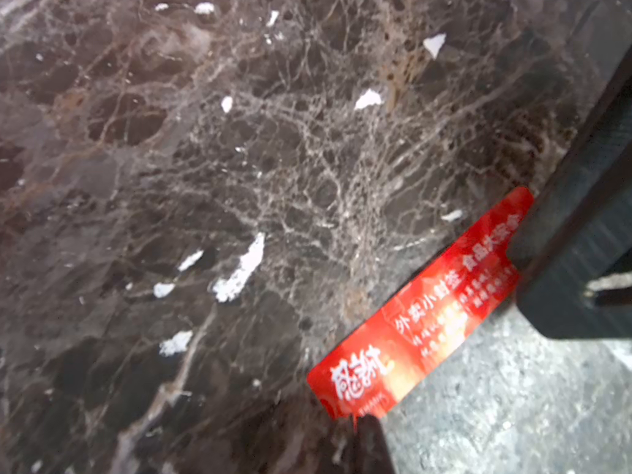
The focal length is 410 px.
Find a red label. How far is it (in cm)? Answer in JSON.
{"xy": [419, 310], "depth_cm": 11.0}
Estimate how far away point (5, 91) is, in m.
0.110
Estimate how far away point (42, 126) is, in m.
0.109
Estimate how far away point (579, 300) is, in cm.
9.0
